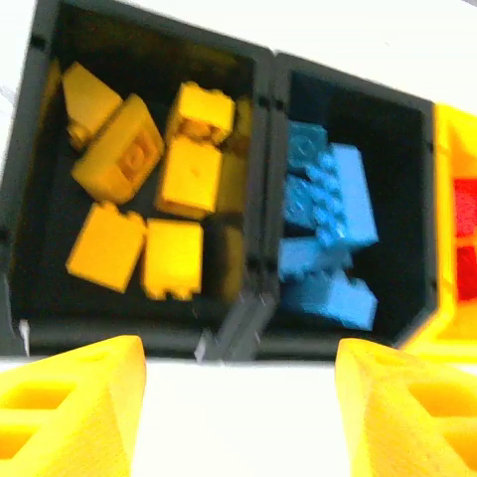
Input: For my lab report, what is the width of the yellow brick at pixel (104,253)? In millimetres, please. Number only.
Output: 34
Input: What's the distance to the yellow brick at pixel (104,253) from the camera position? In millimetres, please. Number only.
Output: 213
